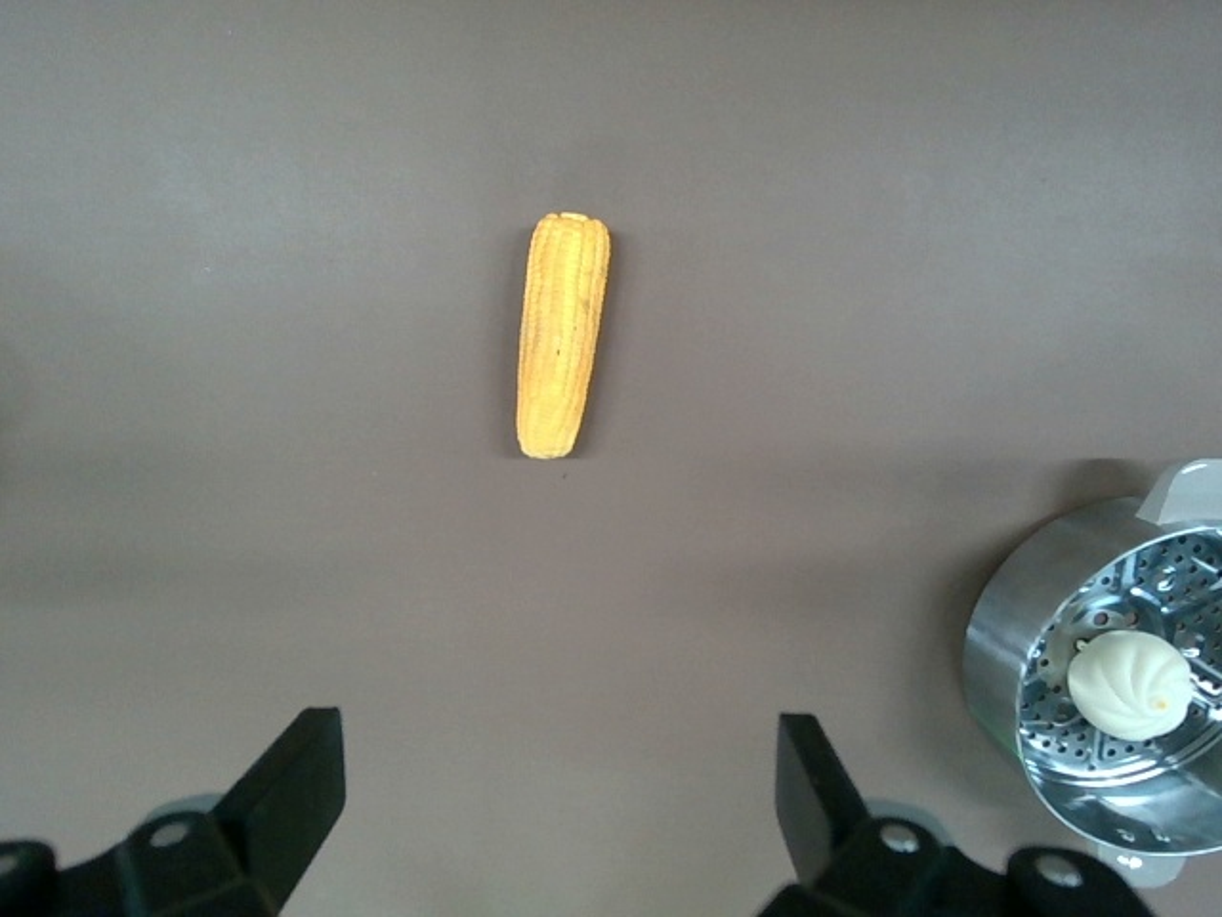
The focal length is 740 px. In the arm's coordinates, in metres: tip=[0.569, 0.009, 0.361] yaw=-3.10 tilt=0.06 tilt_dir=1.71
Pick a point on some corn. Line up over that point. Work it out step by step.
Corn: pixel (569, 243)
Going straight down, the gripper lands at: (592, 455)
Error right in the image ≈ -0.010 m
Error up in the image ≈ 0.140 m
Image right, in the arm's axes = (cos(yaw), sin(yaw)) = (cos(-3.10), sin(-3.10)) = (-0.999, -0.042)
Image up, in the arm's axes = (-sin(yaw), cos(yaw)) = (0.042, -0.999)
Move = error right × image right + error up × image up = -0.010 × (-0.999, -0.042) + 0.140 × (0.042, -0.999) = (0.016, -0.139) m
Goal = tip + move = (0.569, 0.009) + (0.016, -0.139) = (0.585, -0.130) m
Length of the move = √(0.016² + (-0.139)²) = 0.140 m
Already lined up (within 0.02 m)? 0.140 ≥ 0.02, so no
